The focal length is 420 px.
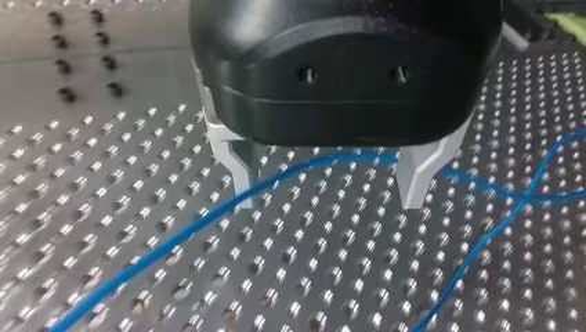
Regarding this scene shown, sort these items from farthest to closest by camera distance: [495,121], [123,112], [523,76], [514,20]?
[514,20], [523,76], [495,121], [123,112]

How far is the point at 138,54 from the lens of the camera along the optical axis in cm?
32.4

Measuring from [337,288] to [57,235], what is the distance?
0.152 meters

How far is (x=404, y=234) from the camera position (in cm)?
26.6

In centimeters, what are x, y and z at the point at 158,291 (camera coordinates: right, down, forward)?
(-7.1, 5.7, 21.3)

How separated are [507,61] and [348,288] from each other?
0.324 meters

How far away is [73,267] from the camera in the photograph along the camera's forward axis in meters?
0.212

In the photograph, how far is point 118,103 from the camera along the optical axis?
0.289m

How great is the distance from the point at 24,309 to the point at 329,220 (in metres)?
0.165

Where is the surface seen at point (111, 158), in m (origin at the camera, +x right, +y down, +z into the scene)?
(-0.114, -0.013, 0.259)

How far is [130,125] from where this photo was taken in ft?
0.913

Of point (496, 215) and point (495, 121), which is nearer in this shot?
point (496, 215)

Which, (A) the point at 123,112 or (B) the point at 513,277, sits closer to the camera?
(B) the point at 513,277

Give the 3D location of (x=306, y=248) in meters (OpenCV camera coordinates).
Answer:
(0.005, 0.041, 0.246)

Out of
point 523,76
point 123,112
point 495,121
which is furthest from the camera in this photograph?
point 523,76

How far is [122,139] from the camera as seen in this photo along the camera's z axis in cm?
27.0

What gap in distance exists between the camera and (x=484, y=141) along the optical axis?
13.42 inches

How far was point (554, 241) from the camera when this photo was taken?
11.34 inches

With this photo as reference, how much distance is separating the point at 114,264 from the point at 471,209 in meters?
0.229

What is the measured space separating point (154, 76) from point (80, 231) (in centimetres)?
13.6

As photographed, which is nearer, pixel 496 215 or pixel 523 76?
pixel 496 215

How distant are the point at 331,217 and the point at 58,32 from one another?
252 millimetres

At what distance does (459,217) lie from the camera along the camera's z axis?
11.20 inches
